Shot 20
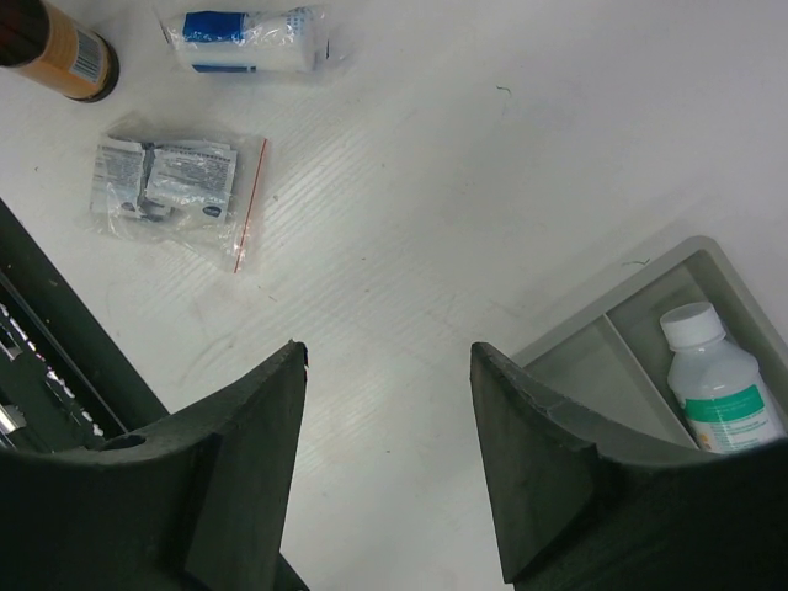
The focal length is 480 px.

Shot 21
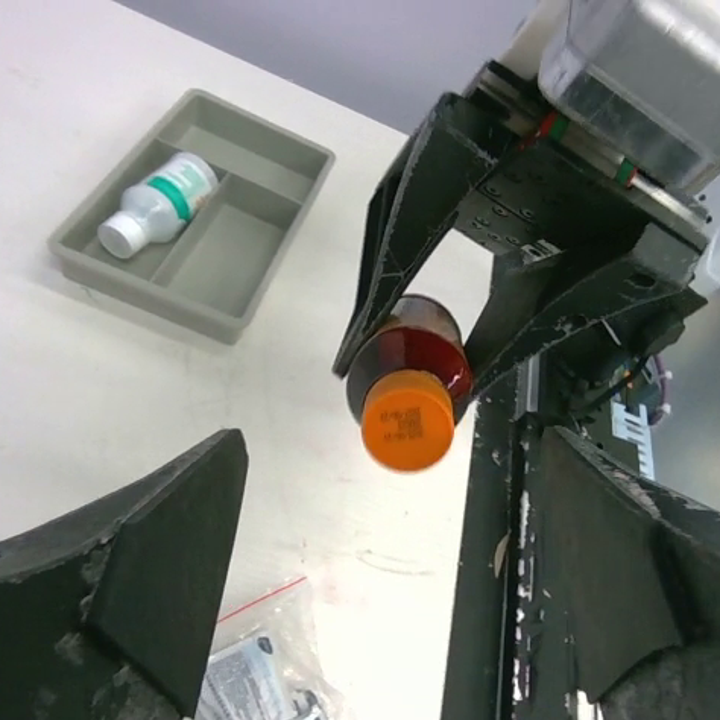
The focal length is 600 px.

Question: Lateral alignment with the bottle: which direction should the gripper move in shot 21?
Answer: left

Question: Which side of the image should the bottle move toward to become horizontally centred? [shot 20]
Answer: left

